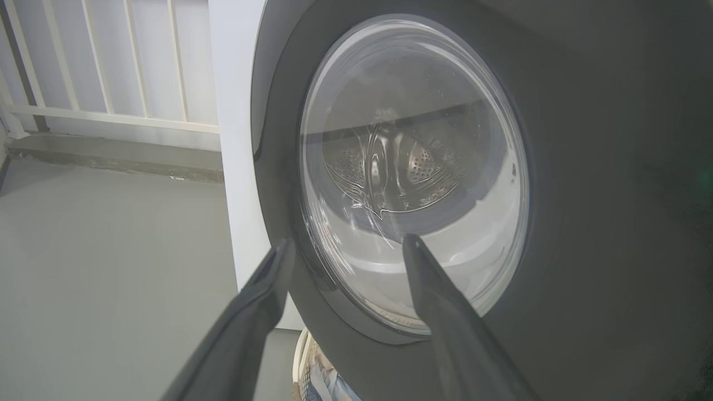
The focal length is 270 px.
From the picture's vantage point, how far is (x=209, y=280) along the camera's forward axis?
73.0 cm

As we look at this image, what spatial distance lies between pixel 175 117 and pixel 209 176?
280mm

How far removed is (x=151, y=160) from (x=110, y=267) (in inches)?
24.32

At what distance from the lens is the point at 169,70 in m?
1.061

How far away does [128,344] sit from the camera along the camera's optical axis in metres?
0.541

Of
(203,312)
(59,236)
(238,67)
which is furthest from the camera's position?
(59,236)

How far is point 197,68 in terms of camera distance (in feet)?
3.470

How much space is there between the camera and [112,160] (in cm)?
117.6

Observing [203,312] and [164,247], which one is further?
[164,247]

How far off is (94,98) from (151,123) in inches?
9.70

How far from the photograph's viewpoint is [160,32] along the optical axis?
3.270 feet

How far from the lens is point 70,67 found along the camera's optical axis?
1.039 meters

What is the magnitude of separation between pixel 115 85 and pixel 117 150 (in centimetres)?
29.6

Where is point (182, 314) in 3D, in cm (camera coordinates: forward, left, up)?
(62.3, 39.9, -28.5)

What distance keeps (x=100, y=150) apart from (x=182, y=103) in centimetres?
47.7

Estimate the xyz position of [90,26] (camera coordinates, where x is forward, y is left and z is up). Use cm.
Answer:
(97.2, 100.1, 62.9)

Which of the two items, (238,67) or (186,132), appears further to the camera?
(186,132)

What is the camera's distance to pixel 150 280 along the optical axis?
2.307ft

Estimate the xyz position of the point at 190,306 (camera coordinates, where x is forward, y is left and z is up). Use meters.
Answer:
(0.648, 0.394, -0.275)

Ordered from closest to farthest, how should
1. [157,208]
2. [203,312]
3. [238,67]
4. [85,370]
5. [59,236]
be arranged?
[238,67], [85,370], [203,312], [59,236], [157,208]

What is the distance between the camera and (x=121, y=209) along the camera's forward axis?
976 mm

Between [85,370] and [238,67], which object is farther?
[85,370]

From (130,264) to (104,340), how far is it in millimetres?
256
